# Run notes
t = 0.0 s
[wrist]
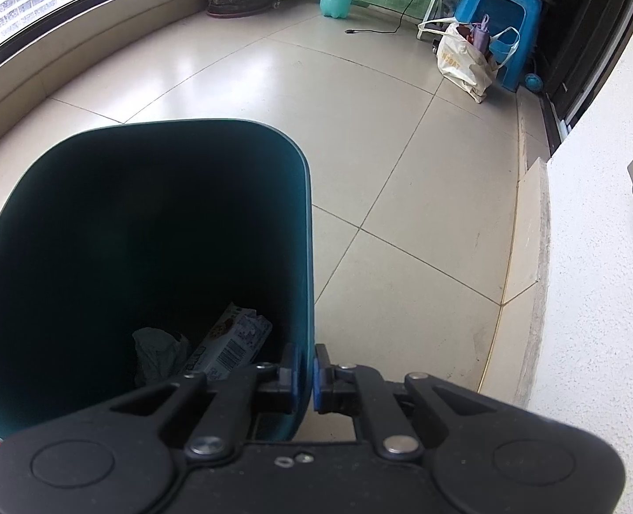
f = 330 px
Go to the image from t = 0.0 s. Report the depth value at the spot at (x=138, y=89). About 0.702 meters.
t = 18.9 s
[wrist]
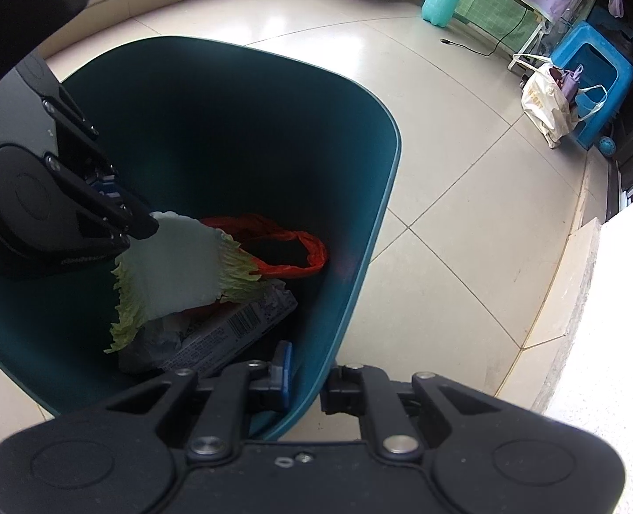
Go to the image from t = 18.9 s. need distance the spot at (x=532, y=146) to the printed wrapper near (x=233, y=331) About 0.911 meters.
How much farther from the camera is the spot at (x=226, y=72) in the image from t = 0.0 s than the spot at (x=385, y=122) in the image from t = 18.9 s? 0.595 meters.
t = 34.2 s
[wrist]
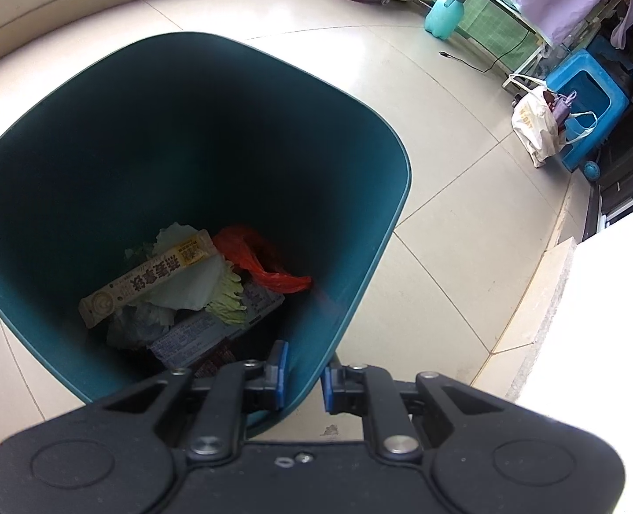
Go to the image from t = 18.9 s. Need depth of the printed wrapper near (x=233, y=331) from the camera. About 0.328 meters.
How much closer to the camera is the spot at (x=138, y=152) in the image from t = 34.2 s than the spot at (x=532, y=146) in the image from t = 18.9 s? 0.503 meters.
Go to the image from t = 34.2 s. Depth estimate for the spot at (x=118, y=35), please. About 0.581 meters.
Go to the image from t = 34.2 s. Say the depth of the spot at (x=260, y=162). About 0.270 meters.
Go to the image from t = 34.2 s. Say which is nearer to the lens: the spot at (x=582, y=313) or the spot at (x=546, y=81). The spot at (x=582, y=313).
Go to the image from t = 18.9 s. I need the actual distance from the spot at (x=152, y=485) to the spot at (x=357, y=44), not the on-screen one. About 0.995 meters.
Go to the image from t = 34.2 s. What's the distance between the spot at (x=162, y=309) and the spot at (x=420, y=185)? About 0.523 meters.
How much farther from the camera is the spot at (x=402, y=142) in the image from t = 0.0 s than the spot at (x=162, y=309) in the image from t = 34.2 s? 0.380 meters.
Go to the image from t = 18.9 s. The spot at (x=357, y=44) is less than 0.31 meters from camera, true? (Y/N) N.
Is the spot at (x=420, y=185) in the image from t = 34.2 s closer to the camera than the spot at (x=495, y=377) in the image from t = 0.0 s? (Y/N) N.
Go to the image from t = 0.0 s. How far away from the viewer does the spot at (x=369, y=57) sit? About 0.903 meters.
